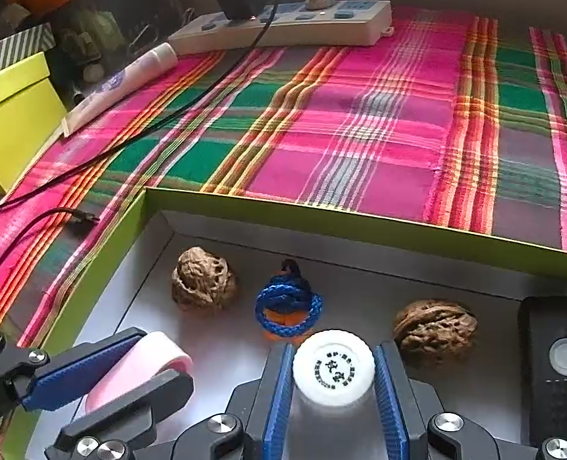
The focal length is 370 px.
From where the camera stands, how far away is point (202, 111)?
0.285 meters

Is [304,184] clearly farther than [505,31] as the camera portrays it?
No

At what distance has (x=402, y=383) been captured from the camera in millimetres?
89

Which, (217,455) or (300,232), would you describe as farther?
(300,232)

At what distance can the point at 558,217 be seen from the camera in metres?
0.144

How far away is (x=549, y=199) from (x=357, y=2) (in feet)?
0.946

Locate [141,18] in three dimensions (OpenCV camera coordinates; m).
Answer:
(-0.217, -0.311, 0.453)

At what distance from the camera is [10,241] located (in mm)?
257

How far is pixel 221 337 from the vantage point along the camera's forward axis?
0.492ft

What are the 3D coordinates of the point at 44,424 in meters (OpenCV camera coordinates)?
(-0.110, 0.082, 0.122)

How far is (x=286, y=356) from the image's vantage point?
11.0 centimetres

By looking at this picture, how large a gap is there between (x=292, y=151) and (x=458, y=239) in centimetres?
12.6

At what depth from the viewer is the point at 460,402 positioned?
0.354ft

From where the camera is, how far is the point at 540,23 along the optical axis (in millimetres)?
300

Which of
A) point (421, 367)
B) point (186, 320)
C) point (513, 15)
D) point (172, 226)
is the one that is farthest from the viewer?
point (513, 15)

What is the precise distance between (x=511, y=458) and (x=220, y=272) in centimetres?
12.1

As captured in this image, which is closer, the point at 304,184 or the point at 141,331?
the point at 141,331

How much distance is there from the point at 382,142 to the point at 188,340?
0.148m

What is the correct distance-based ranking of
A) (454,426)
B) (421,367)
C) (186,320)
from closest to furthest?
(454,426) → (421,367) → (186,320)

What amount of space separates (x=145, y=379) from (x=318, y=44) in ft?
1.032

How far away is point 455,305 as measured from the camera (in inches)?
4.34

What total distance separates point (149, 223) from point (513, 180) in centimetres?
18.8

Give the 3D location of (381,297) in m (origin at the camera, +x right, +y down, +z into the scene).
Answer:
(0.039, 0.027, 0.142)
